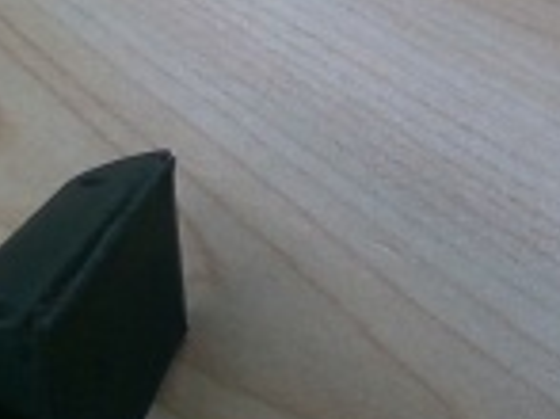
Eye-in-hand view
| the point at <329, 417> camera range (m) | 0.101 |
| line length the point at <516, 234> to the point at <200, 32> (m) | 0.057 |
| closer to camera (the point at <116, 359> vs the point at <516, 234>) | point at <116, 359> |
| estimated depth of the point at <200, 32> (m) | 0.127 |
| depth reading for the point at <97, 70> (m) | 0.127 |
| the point at <127, 5> depth estimate (m) | 0.131 |
